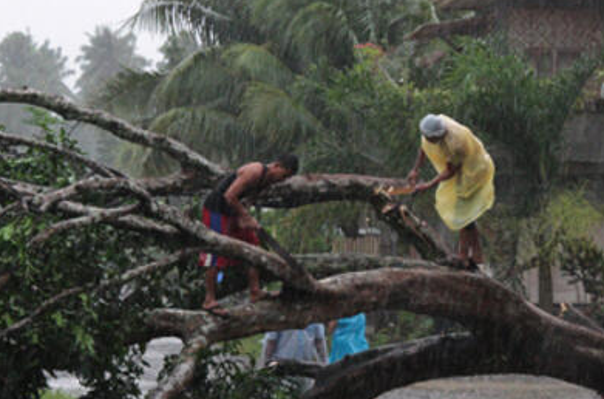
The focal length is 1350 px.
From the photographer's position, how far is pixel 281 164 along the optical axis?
31.6ft

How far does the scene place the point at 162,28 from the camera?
1303 inches

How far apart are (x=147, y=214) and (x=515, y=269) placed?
14.6 m

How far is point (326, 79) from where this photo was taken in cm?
2782

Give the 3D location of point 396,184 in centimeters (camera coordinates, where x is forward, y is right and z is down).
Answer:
(1163, 81, -13)

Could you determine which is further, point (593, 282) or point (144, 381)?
point (593, 282)

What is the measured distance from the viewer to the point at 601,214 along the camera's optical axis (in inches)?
980

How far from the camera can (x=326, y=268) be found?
1147 cm

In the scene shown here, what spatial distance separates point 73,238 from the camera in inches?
334

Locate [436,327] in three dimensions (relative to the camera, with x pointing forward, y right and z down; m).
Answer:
(22.82, 2.28, 2.16)

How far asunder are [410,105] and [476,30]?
6152 millimetres

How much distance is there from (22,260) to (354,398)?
488 cm

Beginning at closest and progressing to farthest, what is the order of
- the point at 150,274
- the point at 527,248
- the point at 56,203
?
the point at 56,203
the point at 150,274
the point at 527,248

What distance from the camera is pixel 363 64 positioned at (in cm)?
2348

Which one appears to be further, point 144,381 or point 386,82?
point 386,82

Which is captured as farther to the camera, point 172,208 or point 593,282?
point 593,282

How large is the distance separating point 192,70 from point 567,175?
10.6 meters

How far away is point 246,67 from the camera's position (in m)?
29.8

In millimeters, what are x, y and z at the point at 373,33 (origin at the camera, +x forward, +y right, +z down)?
(28661, 1506, -3516)

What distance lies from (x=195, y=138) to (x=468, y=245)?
20.0 m

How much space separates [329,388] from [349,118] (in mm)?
14135

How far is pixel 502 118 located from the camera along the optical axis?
871 inches

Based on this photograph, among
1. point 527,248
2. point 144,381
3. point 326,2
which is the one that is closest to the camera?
point 144,381
